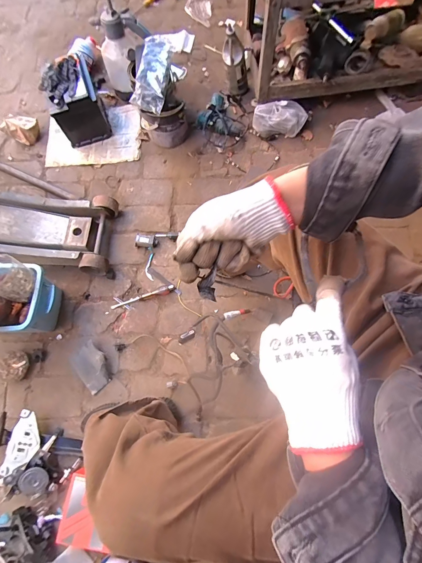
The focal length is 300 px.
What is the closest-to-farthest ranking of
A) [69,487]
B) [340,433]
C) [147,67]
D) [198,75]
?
[340,433] → [69,487] → [147,67] → [198,75]

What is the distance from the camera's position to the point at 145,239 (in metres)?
0.987

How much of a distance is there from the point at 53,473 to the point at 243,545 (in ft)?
2.178

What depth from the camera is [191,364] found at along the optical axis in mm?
891

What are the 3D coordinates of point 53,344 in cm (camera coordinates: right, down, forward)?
(-49.9, 19.8, 93.5)

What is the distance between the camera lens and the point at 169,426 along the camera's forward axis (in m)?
0.580

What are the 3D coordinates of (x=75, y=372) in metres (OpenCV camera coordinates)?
(-0.414, 0.276, 0.903)

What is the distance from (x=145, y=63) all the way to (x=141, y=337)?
0.875 meters

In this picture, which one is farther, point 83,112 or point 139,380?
point 83,112

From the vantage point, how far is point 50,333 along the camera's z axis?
3.114 ft

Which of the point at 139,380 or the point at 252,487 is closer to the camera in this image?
the point at 252,487

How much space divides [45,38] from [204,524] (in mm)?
1691

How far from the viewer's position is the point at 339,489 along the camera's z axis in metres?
0.247

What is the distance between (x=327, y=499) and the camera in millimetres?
248

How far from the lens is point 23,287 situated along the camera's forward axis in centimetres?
81.6

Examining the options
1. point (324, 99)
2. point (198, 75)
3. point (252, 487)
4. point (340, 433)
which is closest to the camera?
point (340, 433)

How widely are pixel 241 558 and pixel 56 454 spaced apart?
0.652 meters

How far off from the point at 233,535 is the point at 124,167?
109.2 centimetres

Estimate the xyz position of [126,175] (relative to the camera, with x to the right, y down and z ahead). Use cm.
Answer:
(-31.1, -38.7, 108.4)

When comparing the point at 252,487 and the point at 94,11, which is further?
the point at 94,11

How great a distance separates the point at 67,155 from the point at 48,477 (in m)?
1.047

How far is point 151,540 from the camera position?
362 mm

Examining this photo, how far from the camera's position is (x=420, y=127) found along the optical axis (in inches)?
10.87
